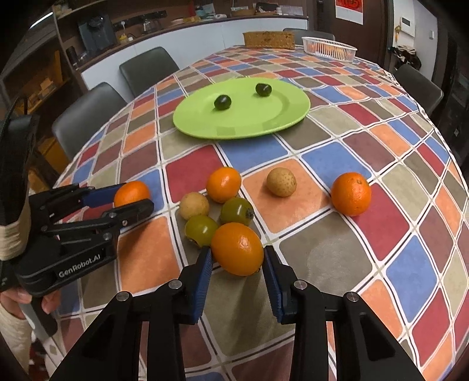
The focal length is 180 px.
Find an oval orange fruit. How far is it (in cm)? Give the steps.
Pixel: (223, 184)
Edges: (207, 193), (240, 175)
Span in the image = sqrt((240 - 207)^2 + (193 - 175)^2) = 38 px
True span: about 3.3 cm
Depth = focal length * true span / span in the image = 180 * 3.3 / 38 = 15.6 cm
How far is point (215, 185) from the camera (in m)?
0.157
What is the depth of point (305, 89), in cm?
30.1
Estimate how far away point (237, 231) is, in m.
0.113
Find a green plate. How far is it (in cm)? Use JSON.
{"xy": [251, 115], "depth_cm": 24.7}
